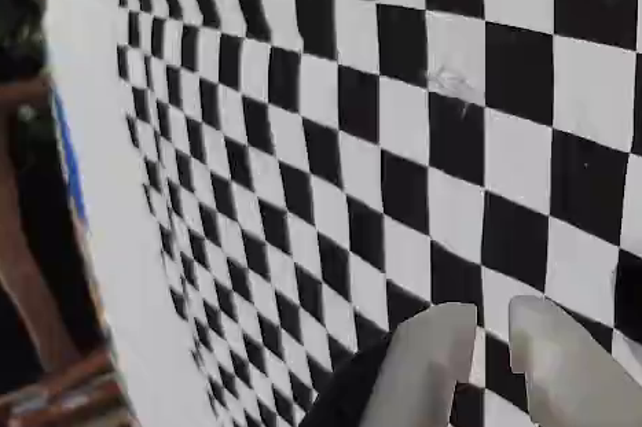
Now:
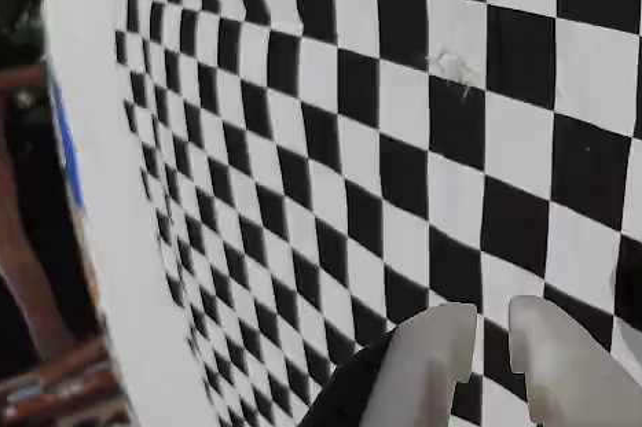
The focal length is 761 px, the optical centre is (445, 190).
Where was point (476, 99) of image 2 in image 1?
[475, 115]
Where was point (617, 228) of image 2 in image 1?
[616, 243]
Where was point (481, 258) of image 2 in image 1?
[482, 273]
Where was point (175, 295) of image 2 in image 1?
[179, 309]
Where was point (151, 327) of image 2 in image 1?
[155, 340]
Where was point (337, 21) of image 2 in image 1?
[337, 37]
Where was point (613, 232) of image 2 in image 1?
[612, 247]
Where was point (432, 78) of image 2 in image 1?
[431, 95]
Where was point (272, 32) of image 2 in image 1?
[273, 48]
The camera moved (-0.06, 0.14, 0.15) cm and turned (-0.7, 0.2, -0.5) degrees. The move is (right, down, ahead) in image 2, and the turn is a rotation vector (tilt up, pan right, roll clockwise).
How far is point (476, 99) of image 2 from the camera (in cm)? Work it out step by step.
Same point in image 1: (475, 115)
Lens distortion: small
Without the rotation = (475, 115) rotated by (0.7, -0.2, 0.5) degrees = (473, 106)
Disparity in y = 106 − 99 = 7 px, too small to triangulate
Depth ≈ 17.2 cm
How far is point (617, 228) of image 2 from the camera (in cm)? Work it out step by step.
Same point in image 1: (616, 243)
Lens distortion: small
Without the rotation = (616, 243) rotated by (0.7, -0.2, 0.5) degrees = (613, 235)
Disparity in y = 235 − 228 = 7 px, too small to triangulate
Depth ≈ 15.0 cm
